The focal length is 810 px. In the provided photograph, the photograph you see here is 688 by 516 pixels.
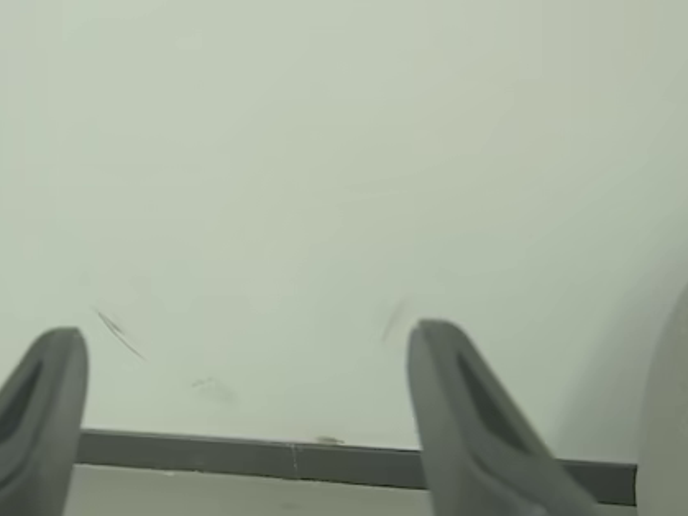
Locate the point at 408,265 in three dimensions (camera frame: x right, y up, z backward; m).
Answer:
(0.046, -0.006, -0.622)

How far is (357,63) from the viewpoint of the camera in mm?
550

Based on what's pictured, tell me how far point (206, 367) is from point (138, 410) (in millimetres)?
97

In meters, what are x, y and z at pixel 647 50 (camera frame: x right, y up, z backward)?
(0.174, 0.120, -0.521)

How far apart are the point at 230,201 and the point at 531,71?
0.741 feet

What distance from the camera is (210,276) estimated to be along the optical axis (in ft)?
2.160

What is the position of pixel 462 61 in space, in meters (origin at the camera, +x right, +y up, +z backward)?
(0.071, 0.122, -0.539)

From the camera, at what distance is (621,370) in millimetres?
641

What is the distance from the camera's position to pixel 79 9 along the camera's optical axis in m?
0.558

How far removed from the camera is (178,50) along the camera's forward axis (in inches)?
22.14

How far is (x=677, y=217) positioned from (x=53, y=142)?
44.5 centimetres

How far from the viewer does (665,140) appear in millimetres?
546

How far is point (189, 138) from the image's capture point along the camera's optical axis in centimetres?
59.7

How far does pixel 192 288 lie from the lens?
0.667 metres

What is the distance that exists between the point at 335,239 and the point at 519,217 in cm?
12.9

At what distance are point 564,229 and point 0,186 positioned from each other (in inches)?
17.14

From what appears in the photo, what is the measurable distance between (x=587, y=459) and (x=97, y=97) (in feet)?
1.579

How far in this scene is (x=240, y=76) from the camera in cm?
56.6
